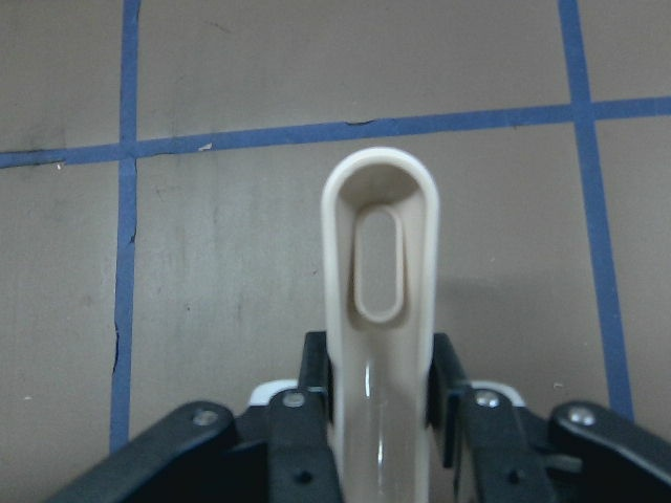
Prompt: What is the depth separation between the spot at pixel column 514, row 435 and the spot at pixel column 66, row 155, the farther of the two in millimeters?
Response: 181mm

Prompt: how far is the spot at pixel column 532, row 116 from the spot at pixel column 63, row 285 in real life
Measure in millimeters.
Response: 261mm

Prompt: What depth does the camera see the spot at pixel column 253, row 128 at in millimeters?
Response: 264mm

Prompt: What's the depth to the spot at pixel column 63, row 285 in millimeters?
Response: 263mm

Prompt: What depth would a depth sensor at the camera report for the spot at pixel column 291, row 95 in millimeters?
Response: 265mm

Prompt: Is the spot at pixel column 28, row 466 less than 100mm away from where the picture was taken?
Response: Nope

